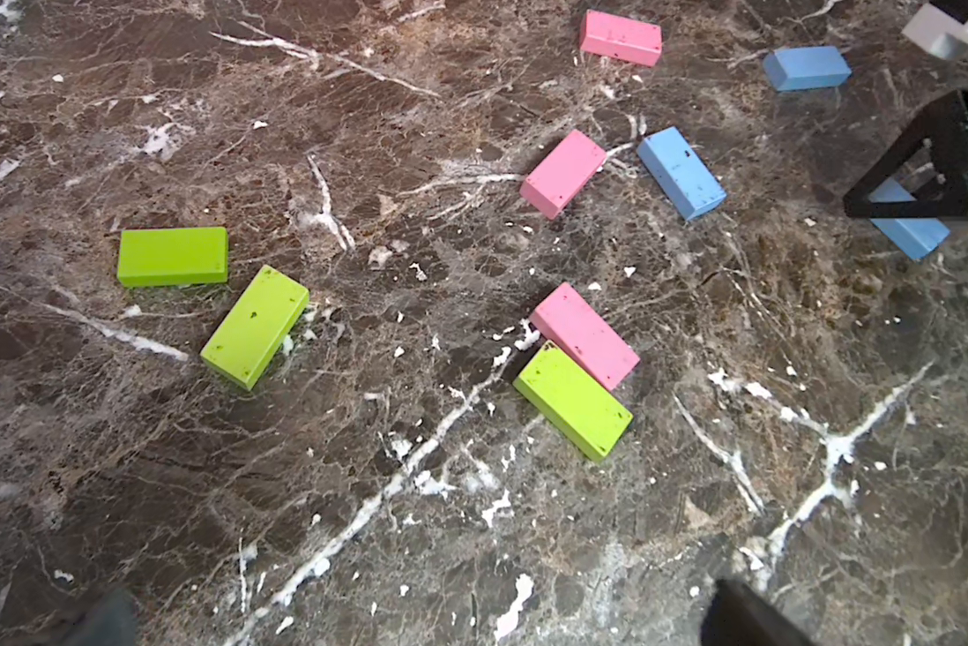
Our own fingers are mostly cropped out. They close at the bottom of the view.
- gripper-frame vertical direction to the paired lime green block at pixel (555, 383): down
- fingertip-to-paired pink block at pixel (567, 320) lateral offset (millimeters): right: 90
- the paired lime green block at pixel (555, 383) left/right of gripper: right
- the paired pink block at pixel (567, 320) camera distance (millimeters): 348
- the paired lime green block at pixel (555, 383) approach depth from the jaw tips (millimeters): 208
